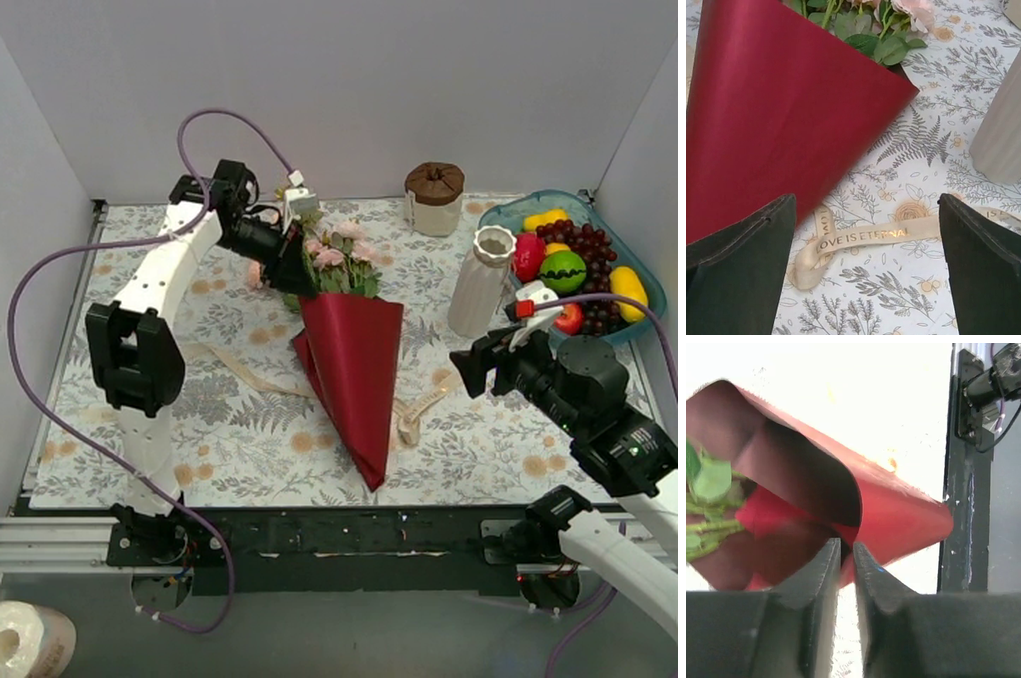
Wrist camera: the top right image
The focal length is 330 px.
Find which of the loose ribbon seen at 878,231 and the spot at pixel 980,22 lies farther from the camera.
The spot at pixel 980,22
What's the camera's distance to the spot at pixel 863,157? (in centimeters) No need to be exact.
43 cm
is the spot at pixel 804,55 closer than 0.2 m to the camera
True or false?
False
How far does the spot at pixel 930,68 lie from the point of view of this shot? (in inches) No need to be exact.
19 in
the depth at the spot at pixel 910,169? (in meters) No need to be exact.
0.42 m
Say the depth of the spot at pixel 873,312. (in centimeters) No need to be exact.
36 cm
